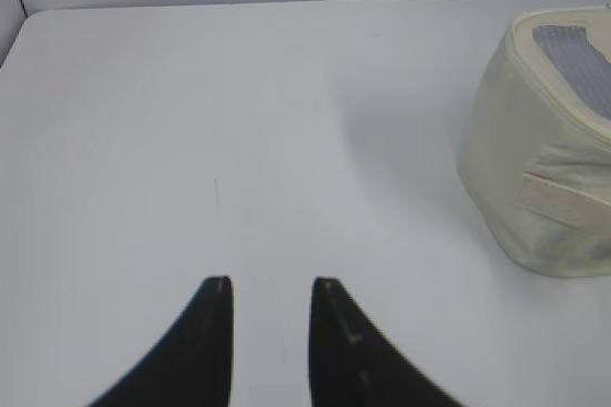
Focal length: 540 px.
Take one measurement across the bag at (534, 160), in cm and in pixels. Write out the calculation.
Actual size ≈ 19.5 cm
Endpoints: (534, 12), (534, 271)
Size in the image = 271 - 12 = 259 px
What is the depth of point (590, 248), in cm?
38.9
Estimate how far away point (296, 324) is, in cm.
40.1
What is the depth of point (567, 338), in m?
0.392
